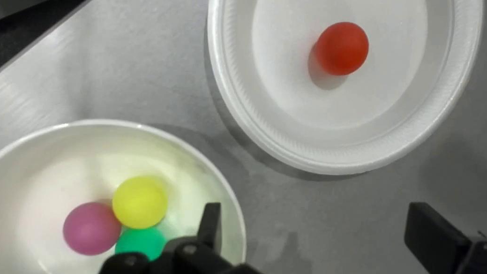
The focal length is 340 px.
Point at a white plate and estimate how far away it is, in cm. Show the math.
Location: (343, 150)
Edges: (218, 87), (464, 87)
Size in pixels = 464 - 218 = 246 px
True size ≈ 20.5 cm
Depth = focal length · true size / size in pixels = 340 · 20.5 / 246 = 28.3 cm
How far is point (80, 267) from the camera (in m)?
0.285
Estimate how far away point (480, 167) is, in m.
0.351
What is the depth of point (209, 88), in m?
0.281
